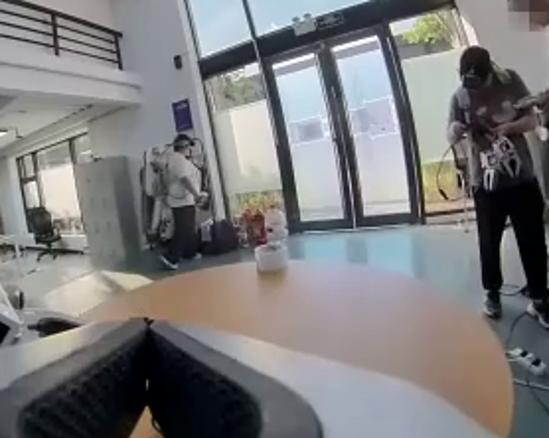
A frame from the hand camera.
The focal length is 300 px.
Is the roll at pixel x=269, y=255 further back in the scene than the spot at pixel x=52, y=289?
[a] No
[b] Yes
a
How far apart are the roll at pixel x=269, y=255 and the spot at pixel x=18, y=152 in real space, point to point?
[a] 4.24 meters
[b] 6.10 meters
b
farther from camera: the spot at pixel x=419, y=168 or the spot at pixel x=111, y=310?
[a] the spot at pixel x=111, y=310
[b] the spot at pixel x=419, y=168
b
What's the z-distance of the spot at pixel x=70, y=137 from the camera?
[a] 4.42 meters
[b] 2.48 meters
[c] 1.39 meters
a
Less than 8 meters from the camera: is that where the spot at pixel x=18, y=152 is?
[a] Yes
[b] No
a
